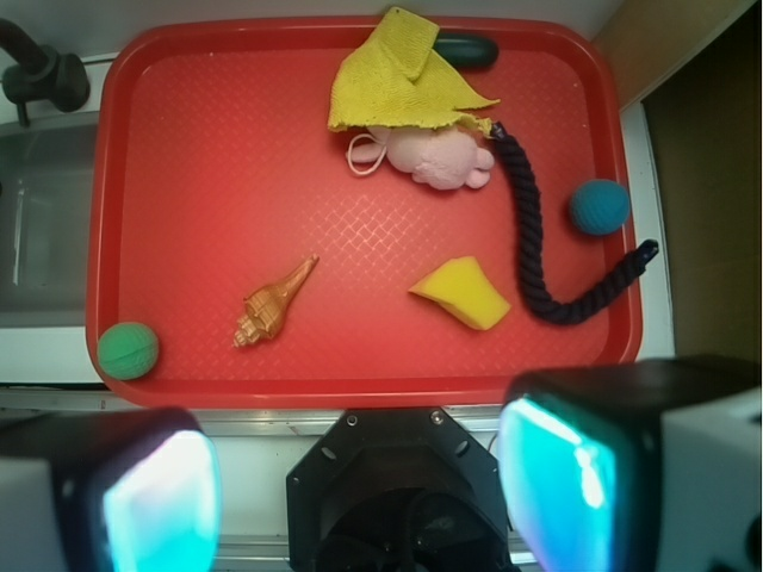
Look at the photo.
If the fingers spread to 2cm, is the blue ball narrow enough for them?
1) No 2) Yes
Answer: 1
Taking the yellow cloth at 398,79 as reference, does the red tray at 216,143 lie to the right or left of it in the picture?
1) left 2) right
Answer: 1
Which way, left or right, should the pink soft toy be dragged across the image to reach the blue ball?
1) right 2) left
Answer: 1
Toward the yellow cloth at 398,79: must the shell shift left or right in the frame?
1) right 2) left
Answer: 1
Using the shell as the origin, is the yellow cloth at 398,79 up or down along the image's vertical axis?
1) down 2) up
Answer: 2
The shell is the goal: which vertical direction on screen gets the pink soft toy there?
1) up 2) down
Answer: 2
Should the blue ball go down or up in the frame in order to reach the shell?
1) up 2) down
Answer: 2
